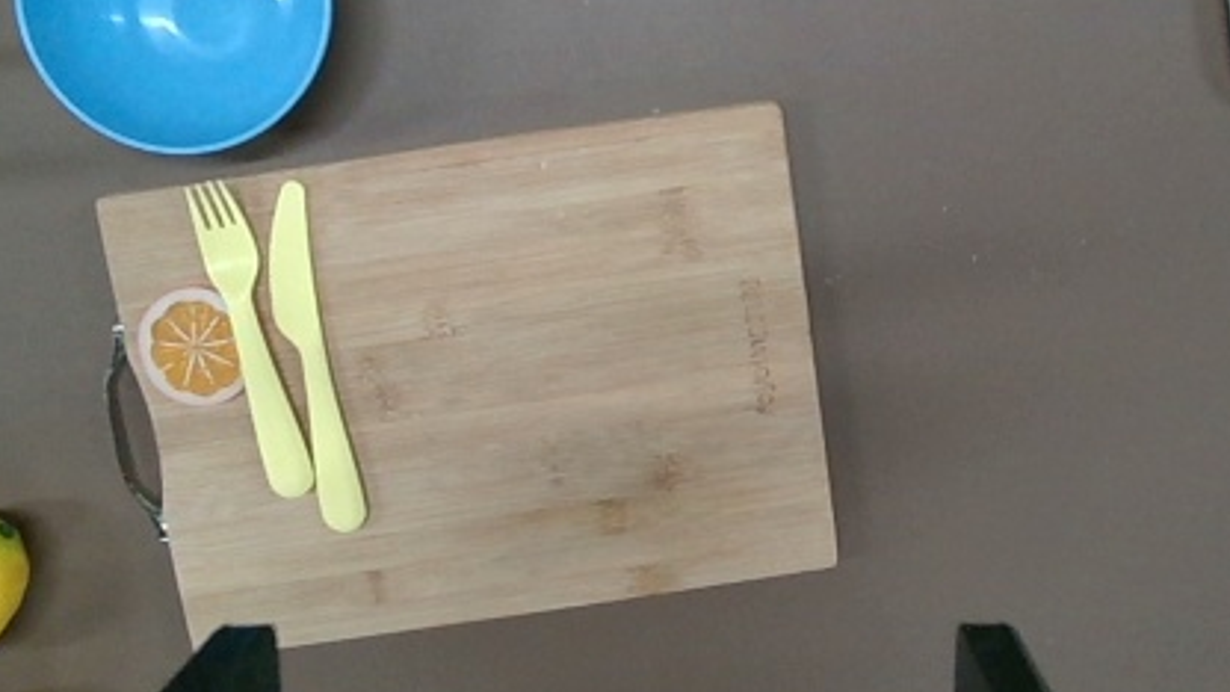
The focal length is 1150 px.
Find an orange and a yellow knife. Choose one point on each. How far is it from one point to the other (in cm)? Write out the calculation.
Orange: pixel (187, 338), depth ≈ 55.0 cm
Yellow knife: pixel (291, 261), depth ≈ 54.8 cm
Offset across the image ≈ 6.3 cm
Depth offset = 55.0 − 54.8 = 0.2 cm
Straight-line distance = √(offset across the image² + depth offset²) = √(6.3² + 0.2²) = 6.3 cm
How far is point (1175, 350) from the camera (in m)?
0.588
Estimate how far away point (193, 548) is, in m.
0.568
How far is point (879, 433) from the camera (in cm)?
58.7
